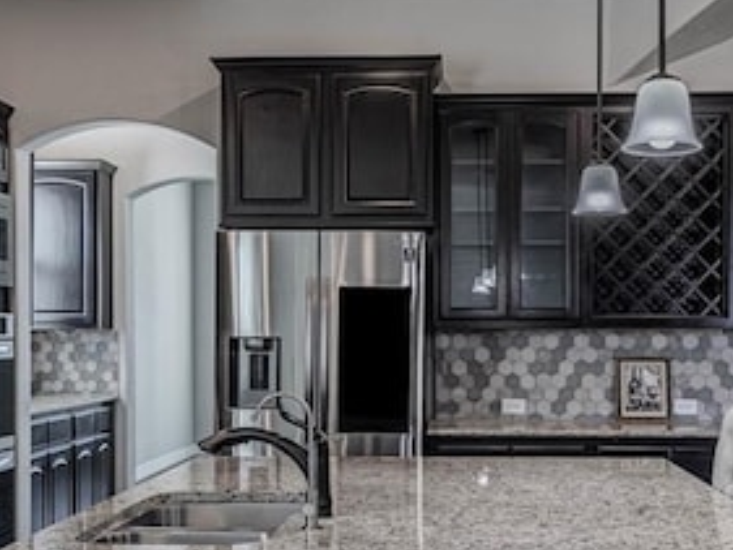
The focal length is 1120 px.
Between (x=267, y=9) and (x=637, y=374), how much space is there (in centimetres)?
240

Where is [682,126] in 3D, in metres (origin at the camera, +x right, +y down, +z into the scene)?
(0.79, -0.37, 2.78)

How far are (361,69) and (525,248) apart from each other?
41.3 inches

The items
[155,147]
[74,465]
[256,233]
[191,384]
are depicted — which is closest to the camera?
[256,233]

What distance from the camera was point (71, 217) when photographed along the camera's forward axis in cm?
686

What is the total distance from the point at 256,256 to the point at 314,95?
2.37 feet

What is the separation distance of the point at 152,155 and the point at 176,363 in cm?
230

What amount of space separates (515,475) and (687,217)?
2.39 m

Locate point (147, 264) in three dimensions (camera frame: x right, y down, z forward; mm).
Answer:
(-1566, -69, 8104)

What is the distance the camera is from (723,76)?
5.13 metres

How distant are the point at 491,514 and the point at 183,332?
725 centimetres

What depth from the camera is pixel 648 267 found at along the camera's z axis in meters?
4.83

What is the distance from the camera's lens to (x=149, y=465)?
26.4ft

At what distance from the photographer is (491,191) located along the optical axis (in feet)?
16.2

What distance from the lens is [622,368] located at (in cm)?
512

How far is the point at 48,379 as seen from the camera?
6948 mm

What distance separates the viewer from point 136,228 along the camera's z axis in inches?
303

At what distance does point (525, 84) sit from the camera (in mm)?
5126

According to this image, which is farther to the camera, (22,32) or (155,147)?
(155,147)

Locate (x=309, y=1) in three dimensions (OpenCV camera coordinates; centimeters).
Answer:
(-26, -125, 522)

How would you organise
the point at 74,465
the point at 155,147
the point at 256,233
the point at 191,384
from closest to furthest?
the point at 256,233 < the point at 74,465 < the point at 155,147 < the point at 191,384

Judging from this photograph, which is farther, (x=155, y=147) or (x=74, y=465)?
(x=155, y=147)

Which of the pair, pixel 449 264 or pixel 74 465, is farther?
pixel 74 465
